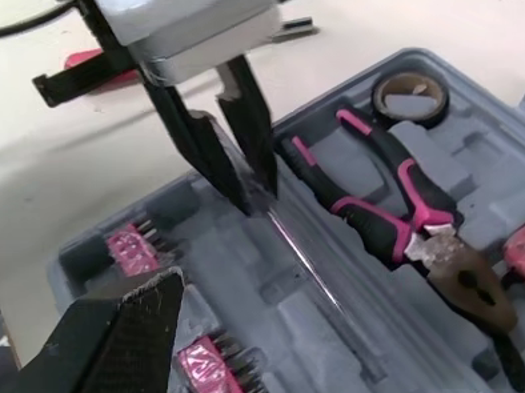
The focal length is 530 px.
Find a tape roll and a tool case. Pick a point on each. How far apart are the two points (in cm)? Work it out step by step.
Tape roll: at (404, 96), depth ≈ 31.2 cm
Tool case: at (365, 360), depth ≈ 22.5 cm
Offset across the image ≈ 14.3 cm
Depth offset = 31.2 - 22.5 = 8.7 cm
Distance = √(offset across the image² + depth offset²) = √(14.3² + 8.7²) = 16.7 cm
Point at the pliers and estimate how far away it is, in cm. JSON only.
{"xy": [423, 239], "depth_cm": 25.2}
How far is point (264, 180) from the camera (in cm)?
26.3
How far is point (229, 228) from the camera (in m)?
0.28
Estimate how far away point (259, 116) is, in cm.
24.2
